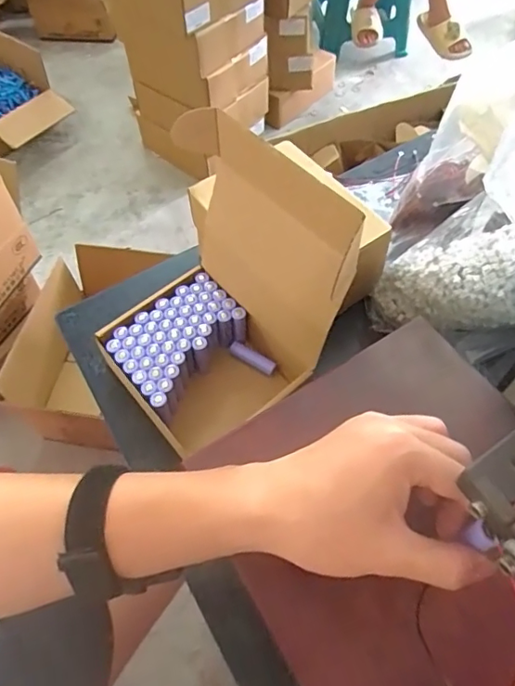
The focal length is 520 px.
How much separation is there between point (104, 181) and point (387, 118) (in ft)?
3.083

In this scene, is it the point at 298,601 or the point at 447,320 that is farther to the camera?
the point at 447,320

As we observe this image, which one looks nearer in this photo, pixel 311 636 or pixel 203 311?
pixel 311 636

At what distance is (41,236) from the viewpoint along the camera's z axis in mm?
1497

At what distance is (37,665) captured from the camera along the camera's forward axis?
51.9 cm

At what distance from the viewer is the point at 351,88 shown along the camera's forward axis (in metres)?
1.844

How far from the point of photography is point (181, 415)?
510mm

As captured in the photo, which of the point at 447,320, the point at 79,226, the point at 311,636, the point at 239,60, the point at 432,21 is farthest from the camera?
the point at 432,21

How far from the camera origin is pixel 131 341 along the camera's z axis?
49.2 cm

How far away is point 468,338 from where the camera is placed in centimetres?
48.6

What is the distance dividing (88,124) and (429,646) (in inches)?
70.15

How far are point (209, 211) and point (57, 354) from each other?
0.838 meters

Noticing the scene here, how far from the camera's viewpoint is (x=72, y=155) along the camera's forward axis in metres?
1.678

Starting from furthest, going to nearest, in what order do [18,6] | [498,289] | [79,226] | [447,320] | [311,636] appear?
[18,6]
[79,226]
[447,320]
[498,289]
[311,636]

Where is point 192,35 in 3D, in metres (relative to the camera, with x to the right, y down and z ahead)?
(-0.162, -0.769, 1.203)

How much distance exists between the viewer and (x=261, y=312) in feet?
1.626

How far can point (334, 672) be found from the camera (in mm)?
303

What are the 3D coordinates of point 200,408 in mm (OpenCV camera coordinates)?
(-55, 60, 510)

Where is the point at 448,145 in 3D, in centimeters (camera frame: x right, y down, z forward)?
(20.3, -21.0, 53.5)

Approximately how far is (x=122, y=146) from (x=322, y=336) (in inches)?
59.97

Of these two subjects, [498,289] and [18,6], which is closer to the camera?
[498,289]

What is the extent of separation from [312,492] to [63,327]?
0.373 metres

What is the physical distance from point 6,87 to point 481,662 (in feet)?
6.235
